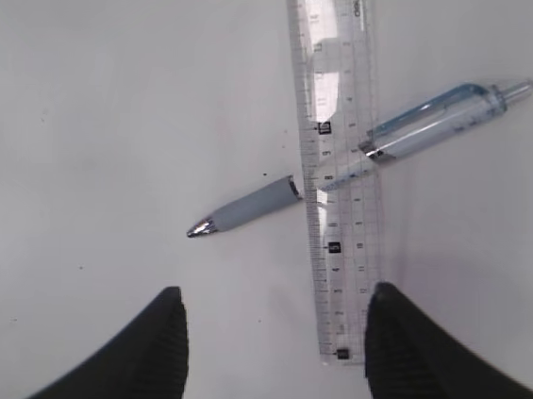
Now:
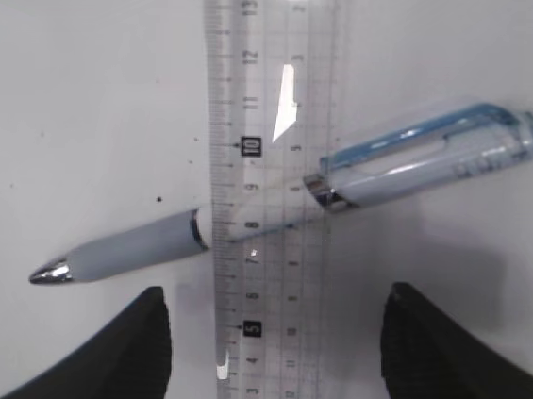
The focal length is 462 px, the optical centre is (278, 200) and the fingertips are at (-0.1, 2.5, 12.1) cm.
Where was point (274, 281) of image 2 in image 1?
[346, 213]
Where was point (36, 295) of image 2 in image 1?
[192, 245]
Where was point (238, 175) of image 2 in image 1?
[317, 147]
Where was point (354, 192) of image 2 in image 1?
[391, 149]
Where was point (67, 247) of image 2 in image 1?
[209, 210]
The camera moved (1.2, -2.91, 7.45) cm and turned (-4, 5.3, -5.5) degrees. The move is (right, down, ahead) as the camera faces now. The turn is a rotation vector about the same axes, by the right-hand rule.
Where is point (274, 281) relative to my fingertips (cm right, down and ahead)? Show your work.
Match in image 1: (346, 213)
Lens distortion: small
Without the rotation = (346, 213) rotated by (4, -5.3, 5.5) degrees = (303, 185)
Parallax in y = 185 - 281 = -96 px
Pixels from centre = 185 - 200 = -15 px
Depth = (focal length · move down - pixels from centre · move ahead) / parallax = (462 · (-2.91) - (-15) · 7.45) / (-96) = (-1344.42 - (-111.75)) / (-96) = -1232.67 / (-96) = 12.8 cm
Right of the camera = (x - centre x) · depth / focal length = (274 - 278) · 12.8 / 462 = -0.1 cm
Down from the camera = (y - centre y) · depth / focal length = (281 - 200) · 12.8 / 462 = 2.2 cm
From the fingertips = (right, down, depth) - fingertips = (-0.1, 2.2, 12.8) - (-0.1, 2.5, 12.1) = (0.0, -0.3, 0.7) cm
Would the fingertips close on that exact spot? maybe
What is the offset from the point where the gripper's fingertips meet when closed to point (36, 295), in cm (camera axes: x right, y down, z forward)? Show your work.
Match in image 1: (192, 245)
Lens distortion: small
Without the rotation = (192, 245) rotated by (4, -5.3, 5.5) degrees = (145, 203)
Parallax in x = 145 - 36 = 109 px
Pixels from centre = 145 - 278 = -133 px
Depth = (focal length · move right - pixels from centre · move ahead) / parallax = (462 · 1.2 - (-133) · 7.45) / 109 = (554.4 - (-990.85)) / 109 = 1545.25 / 109 = 14.2 cm
Right of the camera = (x - centre x) · depth / focal length = (36 - 278) · 14.2 / 462 = -7.4 cm
Down from the camera = (y - centre y) · depth / focal length = (295 - 200) · 14.2 / 462 = 2.9 cm
From the fingertips = (right, down, depth) - fingertips = (-7.4, 2.9, 14.2) - (-0.1, 2.5, 12.1) = (-7.3, 0.4, 2.1) cm
Would the fingertips close on that exact spot? no
